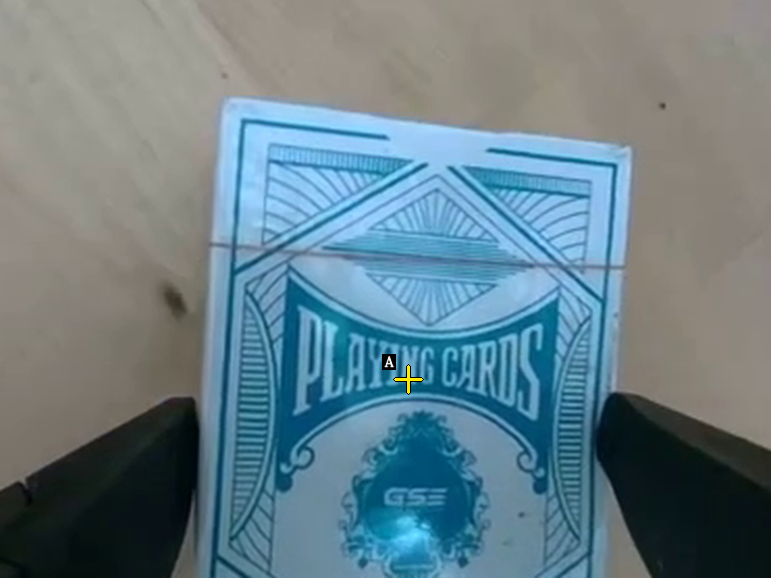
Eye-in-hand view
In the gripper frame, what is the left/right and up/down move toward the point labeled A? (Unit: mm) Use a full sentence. The end effector points straight at the point labeled A after shifting 1 mm to the right and 10 mm up.
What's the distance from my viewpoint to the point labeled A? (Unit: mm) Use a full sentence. The depth at the point labeled A is 101 mm.
